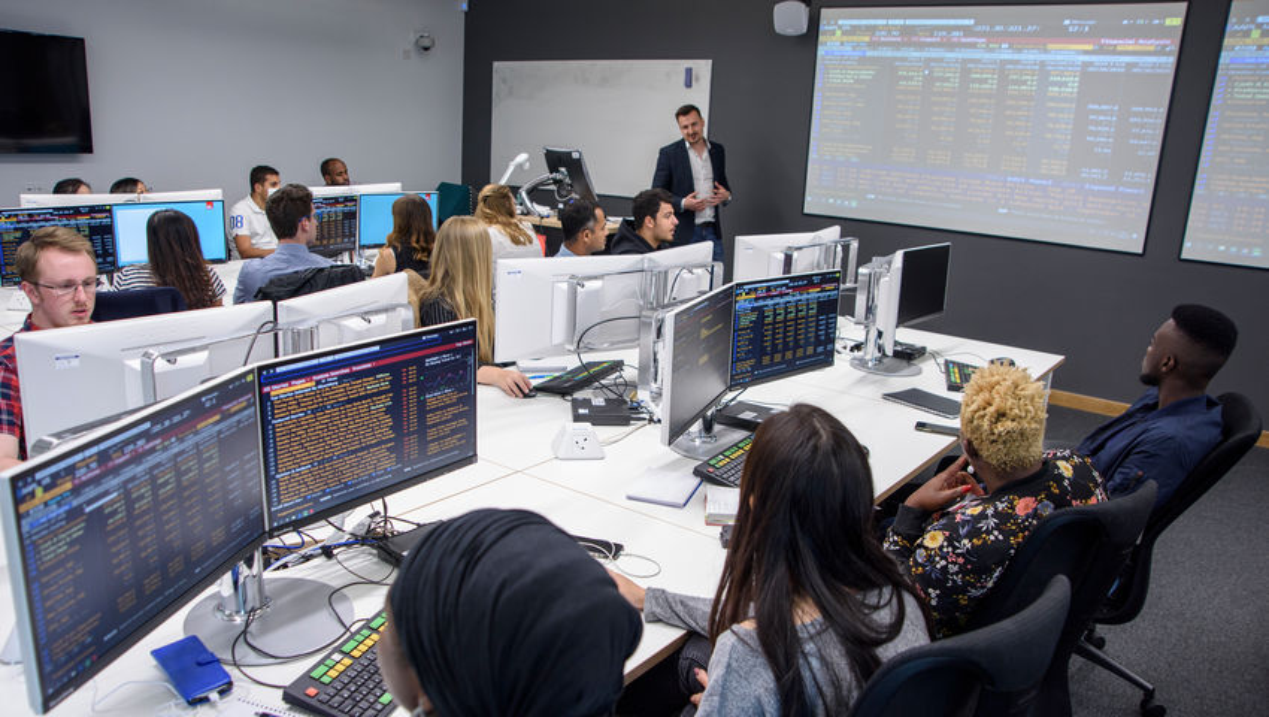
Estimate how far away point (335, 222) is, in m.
5.027
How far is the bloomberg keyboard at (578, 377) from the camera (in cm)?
301.2
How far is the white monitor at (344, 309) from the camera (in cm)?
209.4
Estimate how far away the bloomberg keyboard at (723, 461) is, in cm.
227.0
